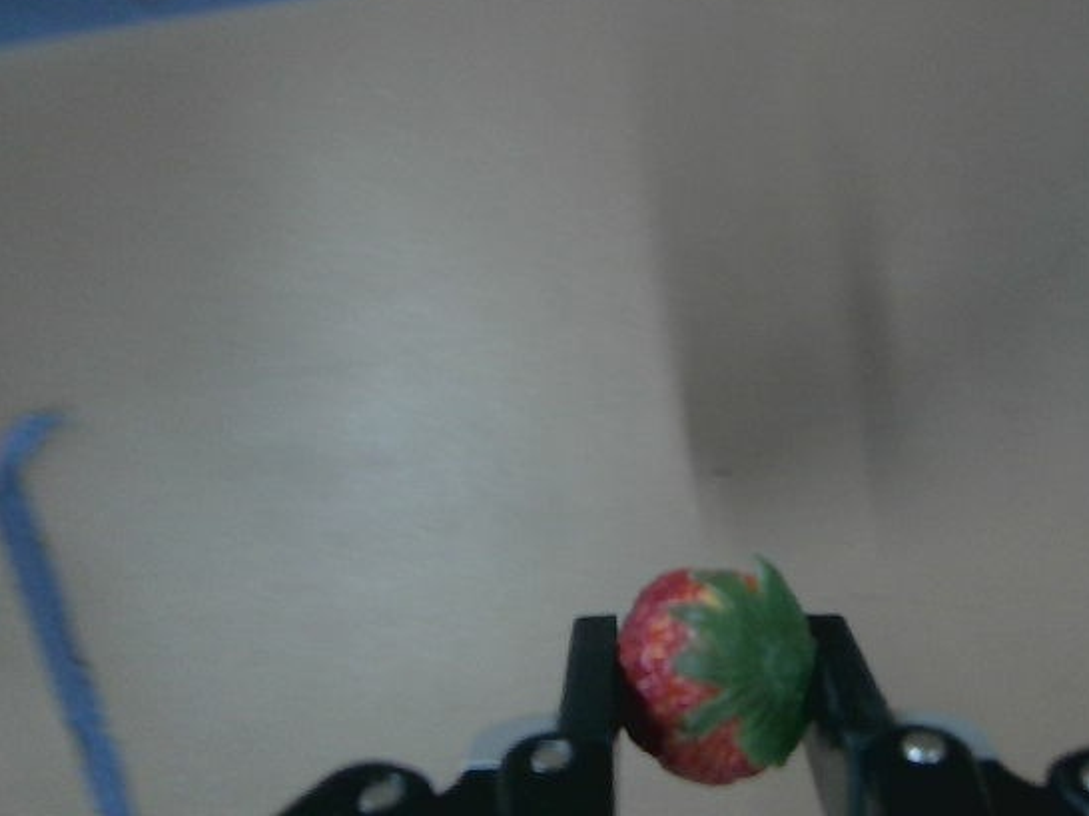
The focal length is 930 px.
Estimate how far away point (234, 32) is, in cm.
18.9
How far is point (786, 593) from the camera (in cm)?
15.1
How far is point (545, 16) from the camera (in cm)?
18.6
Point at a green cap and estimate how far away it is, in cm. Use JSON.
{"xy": [717, 669], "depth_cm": 13.7}
